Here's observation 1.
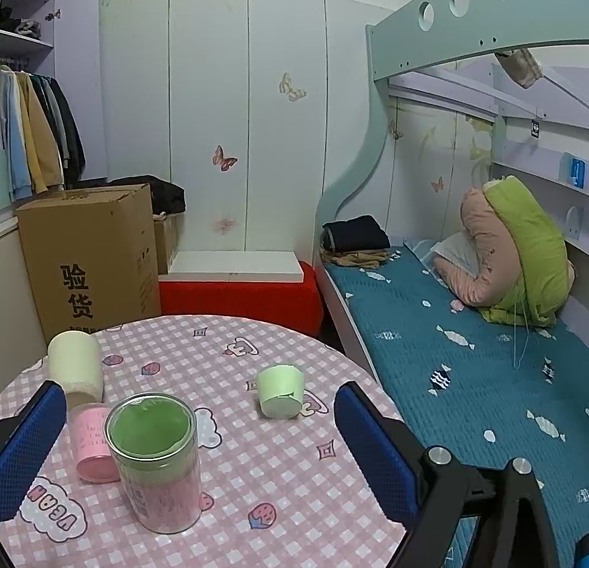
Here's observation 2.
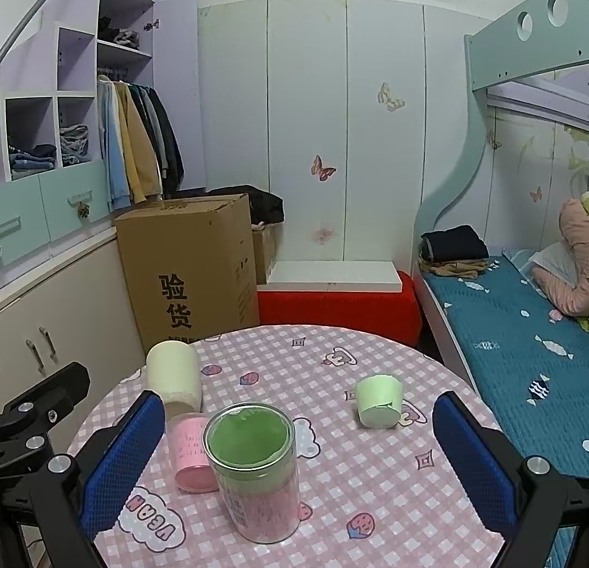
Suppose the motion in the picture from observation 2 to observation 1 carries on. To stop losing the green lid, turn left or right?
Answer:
Left.
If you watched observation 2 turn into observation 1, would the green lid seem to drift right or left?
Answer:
Left.
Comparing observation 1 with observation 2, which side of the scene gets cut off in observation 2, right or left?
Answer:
Right.
